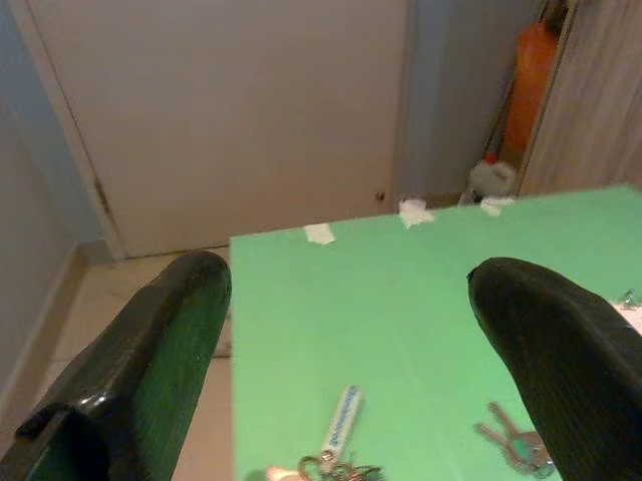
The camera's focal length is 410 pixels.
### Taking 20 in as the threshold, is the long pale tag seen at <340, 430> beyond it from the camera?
No

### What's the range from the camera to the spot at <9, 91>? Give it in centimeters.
Around 90.6 cm

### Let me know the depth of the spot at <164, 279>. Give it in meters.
Around 0.081 m

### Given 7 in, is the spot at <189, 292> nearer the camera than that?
Yes

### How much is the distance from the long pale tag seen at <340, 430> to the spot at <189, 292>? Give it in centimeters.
Around 27.0 cm

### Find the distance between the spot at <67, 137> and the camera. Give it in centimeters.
Around 97.9 cm

